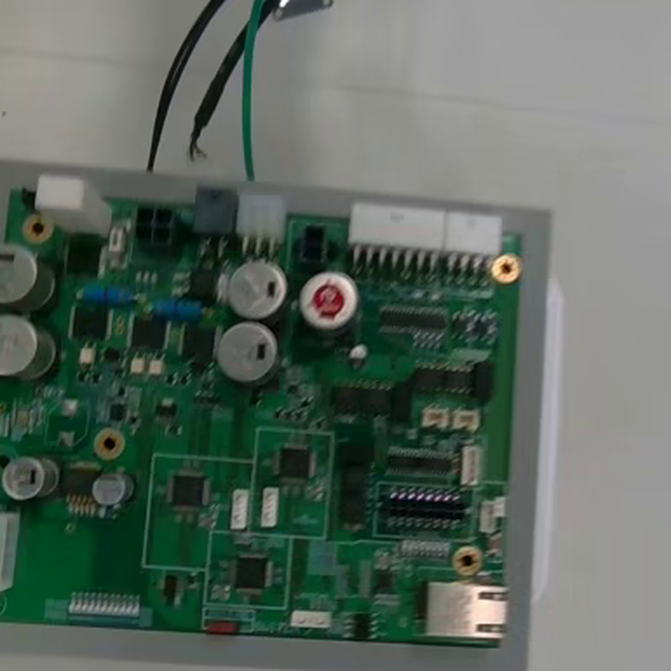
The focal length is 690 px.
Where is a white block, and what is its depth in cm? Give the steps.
Position in the image: (65, 203)
Opposite edges: (37, 199), (109, 210)
Apparent size = √((109 - 37)² + (210 - 199)²) = 73 px
True size ≈ 2.2 cm
Depth = focal length × true size / apparent size = 690 × 2.2 / 73 = 20.8 cm
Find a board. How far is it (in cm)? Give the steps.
Position in the image: (382, 474)
Opposite edges: (243, 634), (263, 236)
Apparent size = √((263 - 243)² + (634 - 236)²) = 399 px
True size ≈ 12.9 cm
Depth = focal length × true size / apparent size = 690 × 12.9 / 399 = 22.3 cm
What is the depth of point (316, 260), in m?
0.222
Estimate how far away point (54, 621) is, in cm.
21.5
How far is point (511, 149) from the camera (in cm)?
39.6
